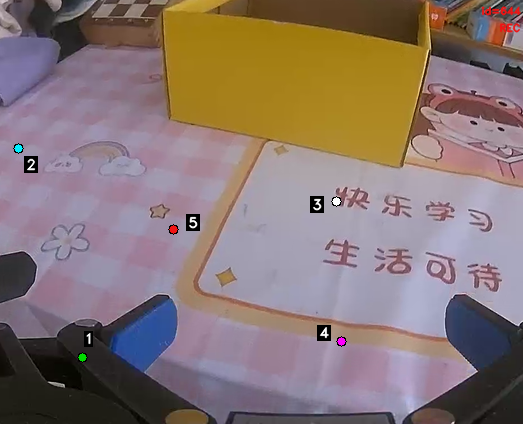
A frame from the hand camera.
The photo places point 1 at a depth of 0.072 m.
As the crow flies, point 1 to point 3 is 0.280 m.
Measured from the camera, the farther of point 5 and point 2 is point 2.
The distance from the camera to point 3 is 0.333 m.
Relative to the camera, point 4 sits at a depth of 0.238 m.
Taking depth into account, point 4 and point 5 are 0.146 m apart.
